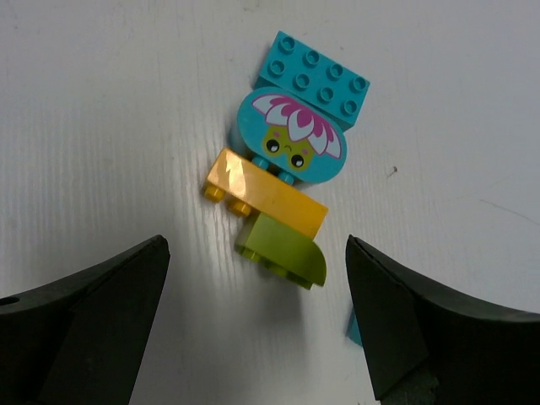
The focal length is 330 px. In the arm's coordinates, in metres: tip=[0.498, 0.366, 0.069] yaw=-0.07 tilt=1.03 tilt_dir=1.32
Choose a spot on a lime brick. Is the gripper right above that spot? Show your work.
Lime brick: at (283, 251)
Going straight down, the gripper lands at: (248, 244)
Gap right in the image ≈ 0.017 m
Gap up in the image ≈ -0.004 m
Image right, in the arm's axes = (cos(yaw), sin(yaw)) = (cos(-0.07), sin(-0.07)) = (0.998, -0.070)
Image up, in the arm's axes = (-sin(yaw), cos(yaw)) = (0.070, 0.998)
Move = gap right * image right + gap up * image up = 0.017 * (0.998, -0.070) + (-0.004) * (0.070, 0.998) = (0.017, -0.005) m
Target = tip + move = (0.498, 0.366) + (0.017, -0.005) = (0.515, 0.361) m
Distance to move = sqrt(0.017^2 + (-0.005)^2) = 0.018 m
Lined up (within 0.02 m)? 0.018 < 0.02, so yes
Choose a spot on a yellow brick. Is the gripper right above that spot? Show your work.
Yellow brick: at (266, 193)
Going straight down, the gripper lands at: (248, 244)
Gap right in the image ≈ 0.008 m
Gap up in the image ≈ 0.026 m
Image right, in the arm's axes = (cos(yaw), sin(yaw)) = (cos(-0.07), sin(-0.07)) = (0.998, -0.070)
Image up, in the arm's axes = (-sin(yaw), cos(yaw)) = (0.070, 0.998)
Move = gap right * image right + gap up * image up = 0.008 * (0.998, -0.070) + 0.026 * (0.070, 0.998) = (0.010, 0.025) m
Target = tip + move = (0.498, 0.366) + (0.010, 0.025) = (0.508, 0.391) m
Distance to move = sqrt(0.010^2 + 0.025^2) = 0.027 m
Lined up (within 0.02 m)? 0.027 >= 0.02, so no
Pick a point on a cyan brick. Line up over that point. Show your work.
Cyan brick: at (316, 76)
Going straight down, the gripper lands at: (248, 244)
Gap right in the image ≈ 0.040 m
Gap up in the image ≈ 0.098 m
Image right, in the arm's axes = (cos(yaw), sin(yaw)) = (cos(-0.07), sin(-0.07)) = (0.998, -0.070)
Image up, in the arm's axes = (-sin(yaw), cos(yaw)) = (0.070, 0.998)
Move = gap right * image right + gap up * image up = 0.040 * (0.998, -0.070) + 0.098 * (0.070, 0.998) = (0.047, 0.095) m
Target = tip + move = (0.498, 0.366) + (0.047, 0.095) = (0.545, 0.461) m
Distance to move = sqrt(0.047^2 + 0.095^2) = 0.106 m
Lined up before moving (within 0.02 m)? 0.106 >= 0.02, so no
